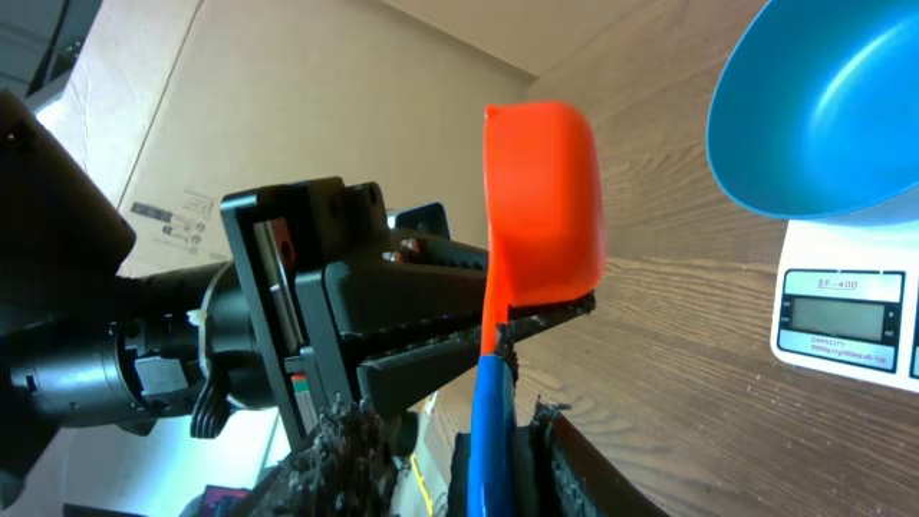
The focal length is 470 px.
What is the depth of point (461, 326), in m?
0.14
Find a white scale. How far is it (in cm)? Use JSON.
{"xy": [847, 287], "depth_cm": 27.8}
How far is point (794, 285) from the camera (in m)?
0.31
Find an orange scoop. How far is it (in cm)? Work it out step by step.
Pixel: (547, 246)
Opposite edges: (543, 303), (546, 102)
Size in pixels = sqrt((546 - 543)^2 + (303 - 102)^2) = 201 px
Physical size ≈ 5.5 cm
Distance from the camera = focal length * physical size / size in pixels = 470 * 5.5 / 201 = 12.9 cm
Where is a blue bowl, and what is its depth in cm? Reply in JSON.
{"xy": [812, 138], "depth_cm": 30.2}
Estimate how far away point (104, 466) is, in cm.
252.2
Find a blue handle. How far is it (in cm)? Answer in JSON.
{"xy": [490, 486], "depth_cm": 6.6}
